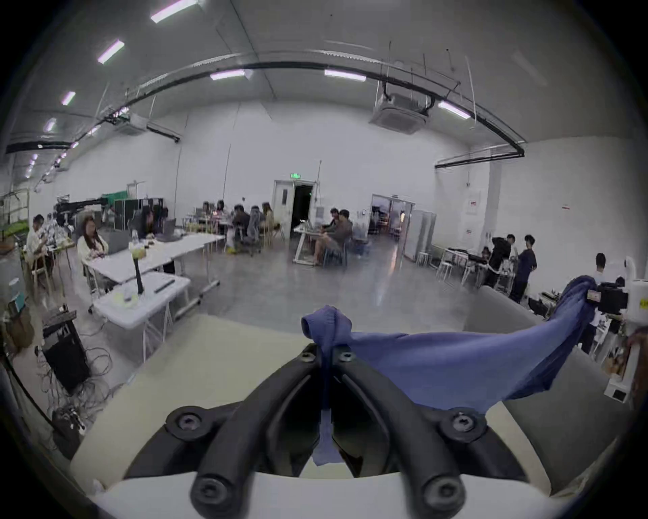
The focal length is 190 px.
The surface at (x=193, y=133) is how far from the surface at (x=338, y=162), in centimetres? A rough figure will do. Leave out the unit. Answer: 602
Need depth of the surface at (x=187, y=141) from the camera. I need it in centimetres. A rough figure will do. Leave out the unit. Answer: 552
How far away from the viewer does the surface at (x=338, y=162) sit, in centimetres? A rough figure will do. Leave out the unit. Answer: 621
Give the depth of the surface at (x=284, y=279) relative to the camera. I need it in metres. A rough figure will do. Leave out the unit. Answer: 3.39
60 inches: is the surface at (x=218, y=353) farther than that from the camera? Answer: No
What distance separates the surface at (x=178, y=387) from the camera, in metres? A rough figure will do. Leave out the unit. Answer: 0.58
